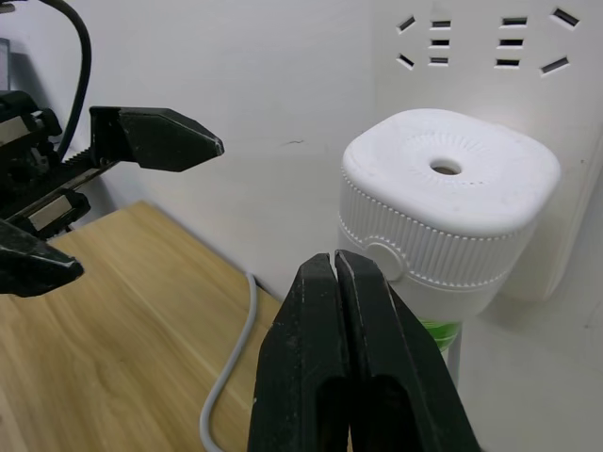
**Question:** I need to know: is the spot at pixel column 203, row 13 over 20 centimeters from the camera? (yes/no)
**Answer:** yes

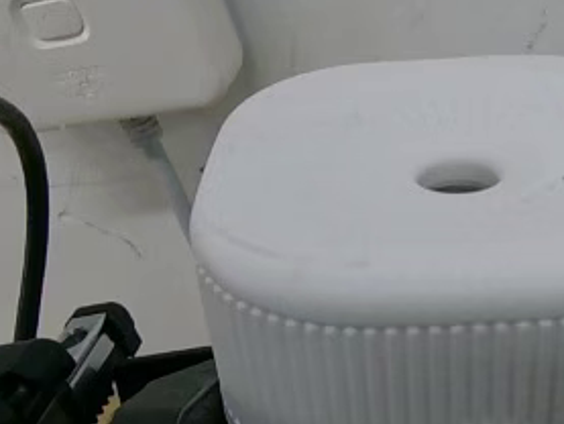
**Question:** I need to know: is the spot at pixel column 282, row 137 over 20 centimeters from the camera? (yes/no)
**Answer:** no

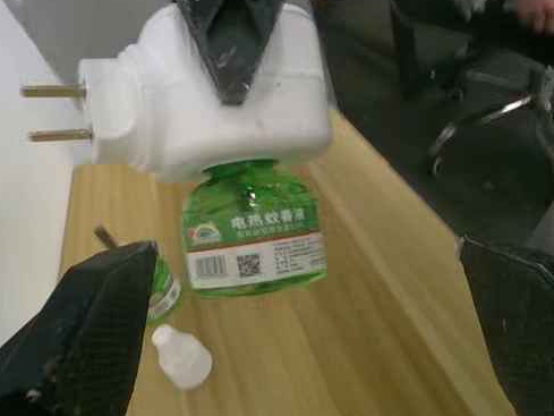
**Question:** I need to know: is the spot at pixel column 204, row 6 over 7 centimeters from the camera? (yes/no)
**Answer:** yes

